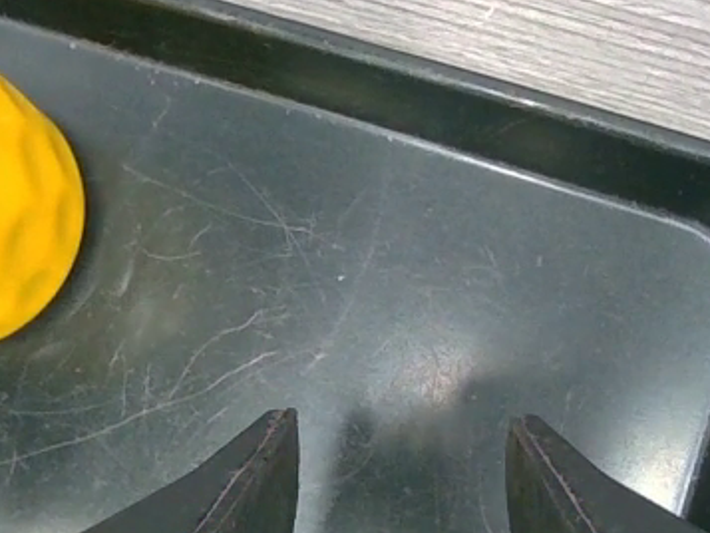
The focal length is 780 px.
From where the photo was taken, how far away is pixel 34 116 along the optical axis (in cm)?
21.6

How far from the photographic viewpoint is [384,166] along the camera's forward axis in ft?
0.774

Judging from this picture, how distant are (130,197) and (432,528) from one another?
5.27 inches

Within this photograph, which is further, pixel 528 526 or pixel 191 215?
pixel 191 215

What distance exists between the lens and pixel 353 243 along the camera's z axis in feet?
0.764

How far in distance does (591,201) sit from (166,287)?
0.420 ft

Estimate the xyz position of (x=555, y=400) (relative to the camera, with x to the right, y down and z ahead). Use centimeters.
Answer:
(5.7, 3.8, 21.6)

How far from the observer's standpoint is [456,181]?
23.2 centimetres

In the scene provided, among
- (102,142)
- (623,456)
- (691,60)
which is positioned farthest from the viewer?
(102,142)

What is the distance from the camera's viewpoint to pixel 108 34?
0.252 meters

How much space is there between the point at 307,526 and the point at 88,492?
0.066 metres

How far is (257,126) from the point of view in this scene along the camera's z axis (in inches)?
9.61

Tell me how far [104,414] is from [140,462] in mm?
18

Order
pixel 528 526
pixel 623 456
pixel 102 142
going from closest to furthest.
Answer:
pixel 528 526
pixel 623 456
pixel 102 142

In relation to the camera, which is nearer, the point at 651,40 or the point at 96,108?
the point at 651,40

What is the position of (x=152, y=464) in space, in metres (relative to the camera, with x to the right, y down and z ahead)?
(-0.059, 0.058, 0.229)

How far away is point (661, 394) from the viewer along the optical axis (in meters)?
0.212

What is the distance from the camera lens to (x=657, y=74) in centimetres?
23.0

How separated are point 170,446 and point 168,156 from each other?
88mm

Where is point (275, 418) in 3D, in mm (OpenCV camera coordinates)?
(-14, 28, 143)

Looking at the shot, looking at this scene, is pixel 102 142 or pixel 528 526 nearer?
pixel 528 526

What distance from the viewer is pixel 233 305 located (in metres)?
0.235

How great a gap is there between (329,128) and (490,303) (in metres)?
0.072
